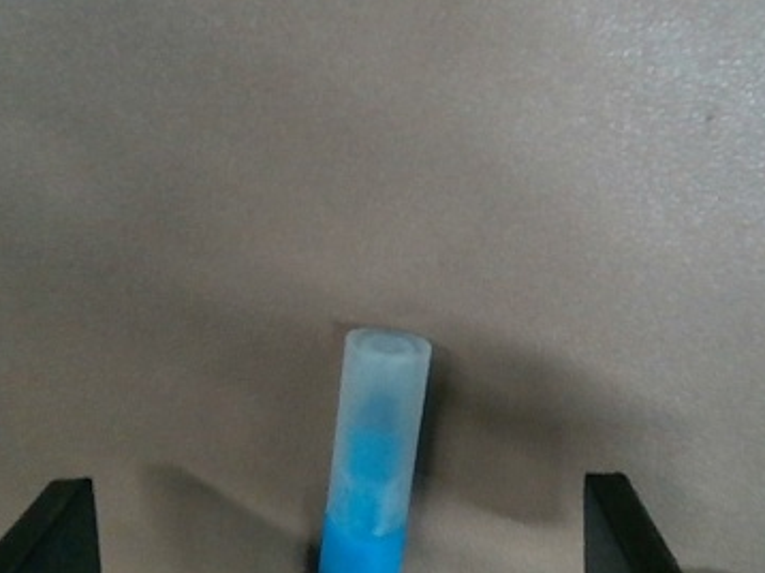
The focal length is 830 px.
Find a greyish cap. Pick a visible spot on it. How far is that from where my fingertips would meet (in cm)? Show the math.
Where the fingertips would meet: at (341, 490), depth ≈ 16.4 cm
Greyish cap: at (368, 516), depth ≈ 14.0 cm
Forward = object depth − fingertip depth = 14.0 − 16.4 = -2.4 cm
Right of the fingertips ≈ 0.6 cm
Down from the fingertips ≈ -0.4 cm
Straight-line distance = √(forward² + right² + down²) = √((-2.4)² + 0.6² + (-0.4)²) = 2.5 cm
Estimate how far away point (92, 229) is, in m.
0.147
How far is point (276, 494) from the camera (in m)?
0.155
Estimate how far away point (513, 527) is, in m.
0.154
